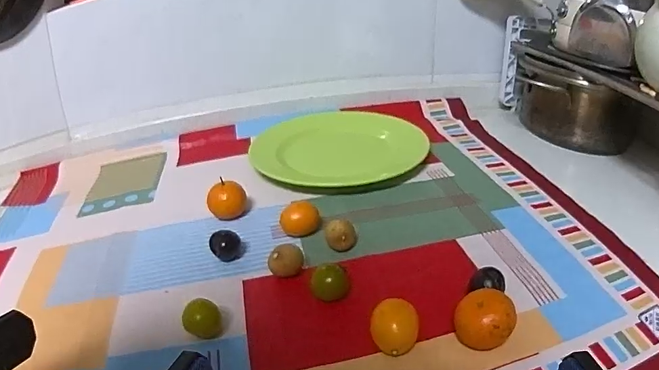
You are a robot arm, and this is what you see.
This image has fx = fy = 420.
Input: how far the steel pot at pixel column 576, row 113 from the round green plate at pixel column 324, row 151
Output: Around 343mm, point to point.
Input: Would the large round orange at pixel column 485, row 318 make it through a 60mm-wide passage? Return a boolean.
Output: true
